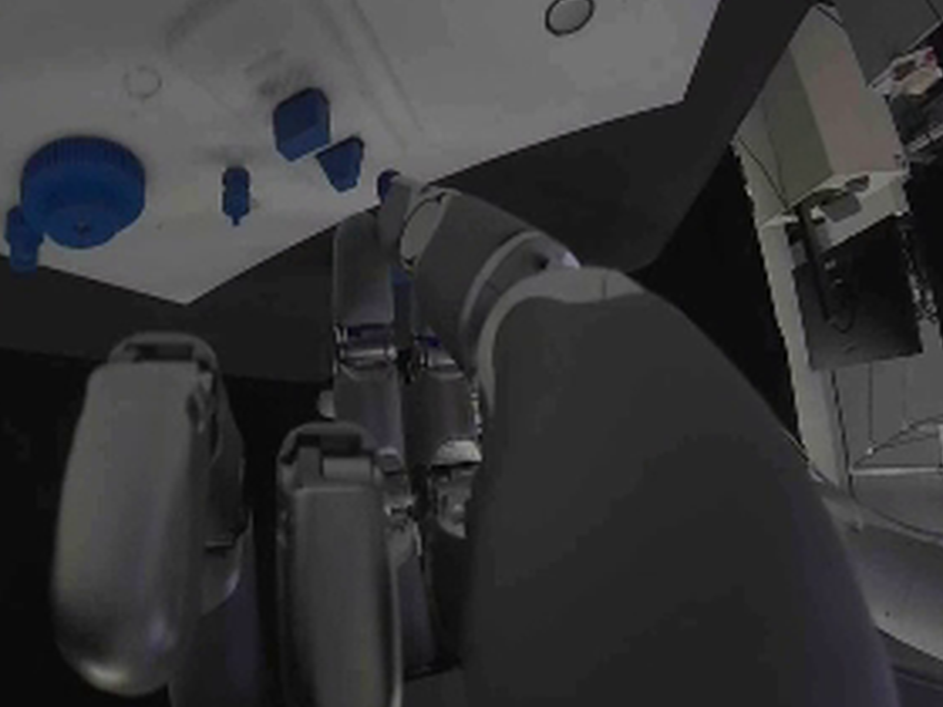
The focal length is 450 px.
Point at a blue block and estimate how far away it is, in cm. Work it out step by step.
Position in the image: (304, 116)
Edges: (301, 92), (301, 156)
Span in pixels = 156 − 92 = 64 px
Physical span ≈ 2.2 cm
Depth = focal length × physical span / span in pixels = 450 × 2.2 / 64 = 15.5 cm
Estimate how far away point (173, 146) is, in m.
0.16
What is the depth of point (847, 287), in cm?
133.9
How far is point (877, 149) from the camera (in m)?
1.16
